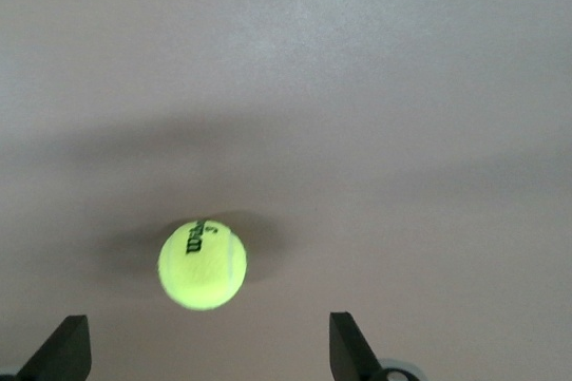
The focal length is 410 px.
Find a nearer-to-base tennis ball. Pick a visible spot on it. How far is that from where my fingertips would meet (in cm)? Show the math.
Where the fingertips would meet: at (209, 322), depth ≈ 16.4 cm
Nearer-to-base tennis ball: at (203, 259), depth ≈ 29.0 cm
Ahead = object depth - fingertip depth = 29.0 - 16.4 = 12.6 cm
Right of the fingertips ≈ -1.3 cm
Down from the fingertips ≈ 0.1 cm
Distance = √(ahead² + right² + down²) = √(12.6² + (-1.3)² + 0.1²) = 12.7 cm
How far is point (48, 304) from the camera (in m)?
0.368
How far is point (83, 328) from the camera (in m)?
0.144
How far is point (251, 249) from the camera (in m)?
0.351
